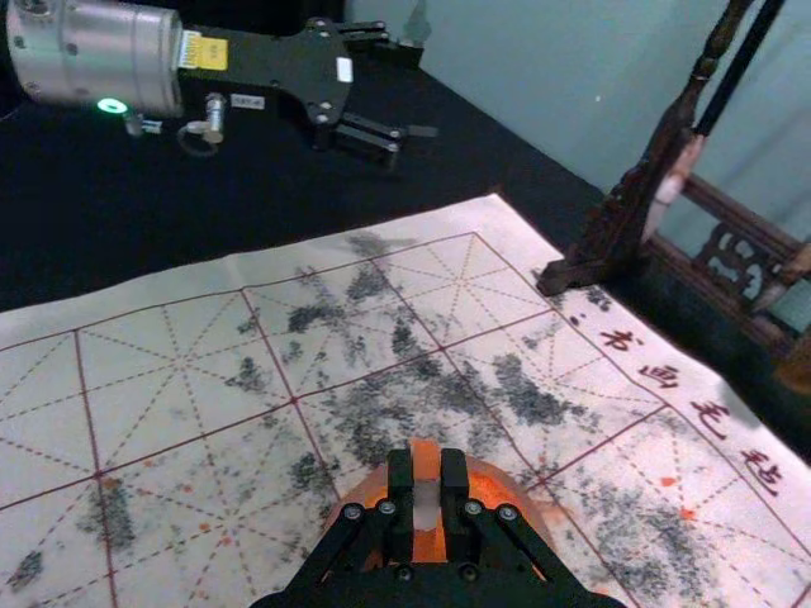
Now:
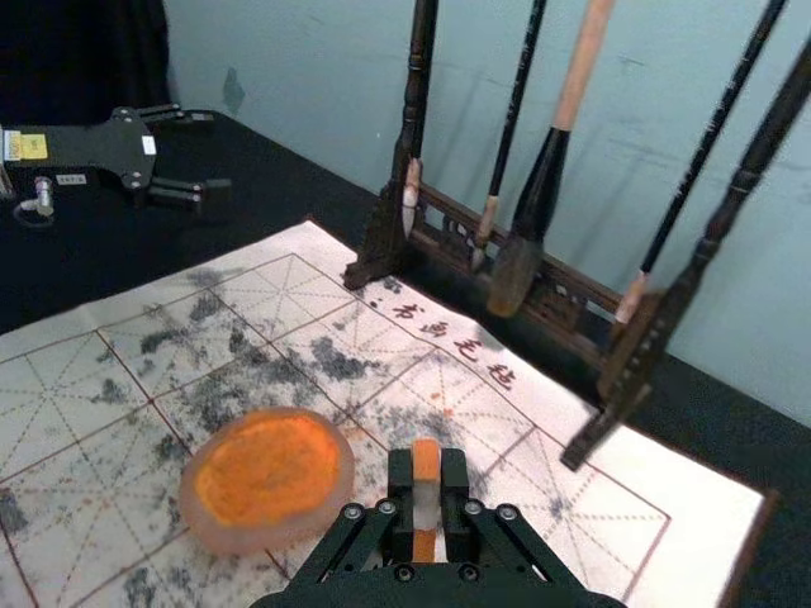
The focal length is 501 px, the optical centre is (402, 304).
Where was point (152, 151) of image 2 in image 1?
[347, 78]
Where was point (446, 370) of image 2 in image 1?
[683, 444]
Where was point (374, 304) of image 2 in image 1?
[575, 321]
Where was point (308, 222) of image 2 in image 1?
[494, 196]
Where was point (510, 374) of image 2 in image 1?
[773, 470]
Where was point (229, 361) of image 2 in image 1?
[392, 364]
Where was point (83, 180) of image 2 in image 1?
[260, 104]
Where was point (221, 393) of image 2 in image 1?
[378, 408]
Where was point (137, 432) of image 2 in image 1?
[273, 440]
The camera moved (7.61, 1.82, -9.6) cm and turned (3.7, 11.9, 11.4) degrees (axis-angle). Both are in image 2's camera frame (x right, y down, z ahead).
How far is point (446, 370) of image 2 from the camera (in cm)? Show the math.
Match in image 1: (683, 444)
Lens distortion: small
Without the rotation = (683, 444) rotated by (-3.7, -11.9, -11.4) degrees = (585, 420)
Disparity in x = 585 - 446 = 139 px
Pixels from centre = 585 - 402 = 183 px
Depth = (focal length * move right - pixels from centre * move ahead) / disparity = (501 * 7.61 - 183 * (-9.6)) / 139 = (3812.61 - (-1756.8)) / 139 = 5569.41 / 139 = 40.1 cm
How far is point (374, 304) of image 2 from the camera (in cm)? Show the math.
Match in image 1: (575, 321)
Lens distortion: small
Without the rotation = (575, 321) rotated by (-3.7, -11.9, -11.4) degrees = (469, 329)
Disparity in x = 469 - 374 = 95 px
Pixels from centre = 469 - 402 = 67 px
Depth = (focal length * move right - pixels from centre * move ahead) / disparity = (501 * 7.61 - 67 * (-9.6)) / 95 = (3812.61 - (-643.2)) / 95 = 4455.81 / 95 = 46.9 cm
